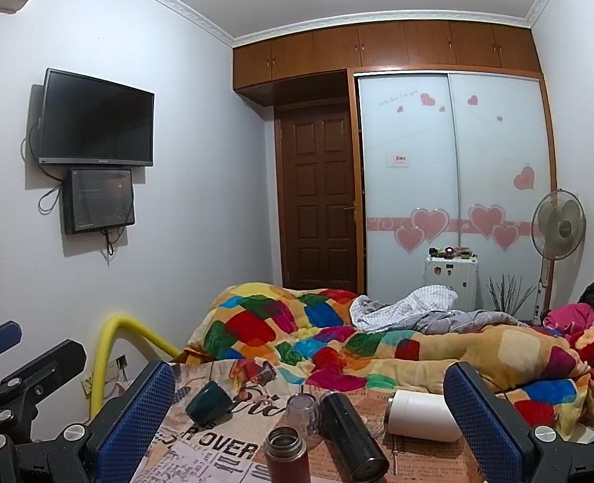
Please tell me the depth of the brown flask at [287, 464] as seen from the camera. About 13.4in
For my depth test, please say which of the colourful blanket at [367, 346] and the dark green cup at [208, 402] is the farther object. The colourful blanket
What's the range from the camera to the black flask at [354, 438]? About 16.8in
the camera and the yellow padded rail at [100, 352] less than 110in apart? Yes
